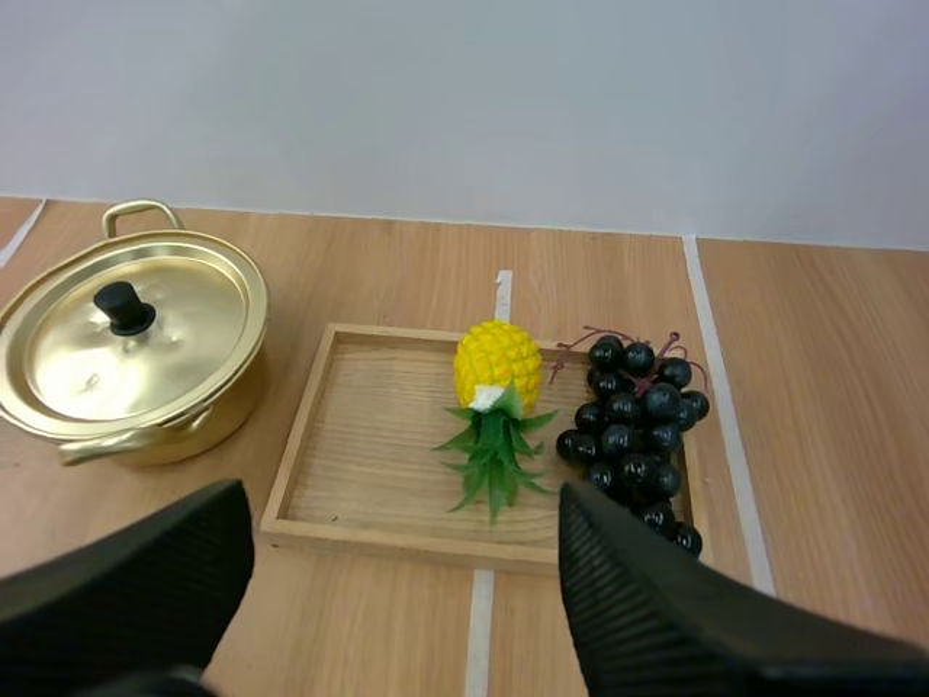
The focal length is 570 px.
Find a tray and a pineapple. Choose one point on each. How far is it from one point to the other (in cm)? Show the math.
Tray: at (378, 436), depth ≈ 38.2 cm
Pineapple: at (498, 371), depth ≈ 34.4 cm
Difference in the image plane ≈ 9.2 cm
Depth difference = 38.2 − 34.4 = 3.8 cm
Distance = √(difference in the image plane² + depth difference²) = √(9.2² + 3.8²) = 10.0 cm
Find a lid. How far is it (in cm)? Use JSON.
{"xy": [131, 334], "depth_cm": 34.6}
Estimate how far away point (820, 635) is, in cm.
5.9
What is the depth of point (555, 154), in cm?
45.9
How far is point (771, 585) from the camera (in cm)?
33.0
